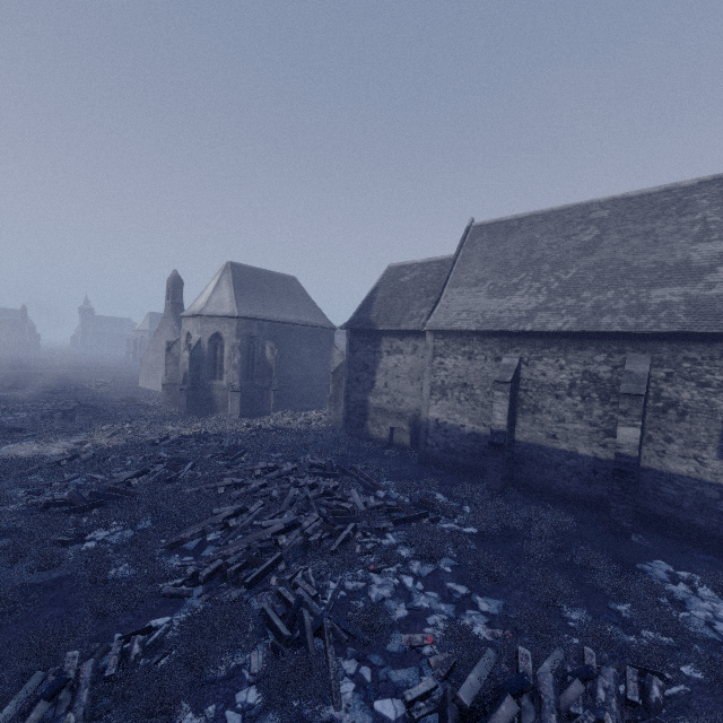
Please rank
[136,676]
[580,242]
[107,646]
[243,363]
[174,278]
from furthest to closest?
[174,278] → [243,363] → [580,242] → [107,646] → [136,676]

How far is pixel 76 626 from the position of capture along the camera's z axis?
7004mm

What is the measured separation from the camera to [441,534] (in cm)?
1087

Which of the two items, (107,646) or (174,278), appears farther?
(174,278)

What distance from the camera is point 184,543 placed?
9867 millimetres

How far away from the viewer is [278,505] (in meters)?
12.1

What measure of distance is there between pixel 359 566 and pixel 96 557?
662cm

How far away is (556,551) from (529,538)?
0.87 m

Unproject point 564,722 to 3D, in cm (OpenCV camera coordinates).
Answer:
(304, 541, 542)

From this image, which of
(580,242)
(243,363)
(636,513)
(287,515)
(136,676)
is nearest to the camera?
(136,676)

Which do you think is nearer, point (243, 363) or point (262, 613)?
point (262, 613)

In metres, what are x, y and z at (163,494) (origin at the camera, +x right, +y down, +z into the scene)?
(-6.63, 4.44, 12.09)

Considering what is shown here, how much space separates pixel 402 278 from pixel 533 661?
19918 mm

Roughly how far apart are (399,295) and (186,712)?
19.7 meters

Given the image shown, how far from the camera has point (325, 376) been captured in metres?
33.5

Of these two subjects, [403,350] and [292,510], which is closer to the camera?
[292,510]

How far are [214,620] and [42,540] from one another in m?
6.00

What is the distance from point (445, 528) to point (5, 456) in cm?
1764

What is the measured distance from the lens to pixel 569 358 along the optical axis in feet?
46.4

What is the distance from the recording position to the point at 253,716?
5.48 meters

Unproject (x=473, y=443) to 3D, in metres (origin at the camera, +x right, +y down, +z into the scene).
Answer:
(5.19, 3.78, 16.70)

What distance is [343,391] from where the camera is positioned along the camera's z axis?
83.0 feet

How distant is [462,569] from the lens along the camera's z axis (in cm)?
961
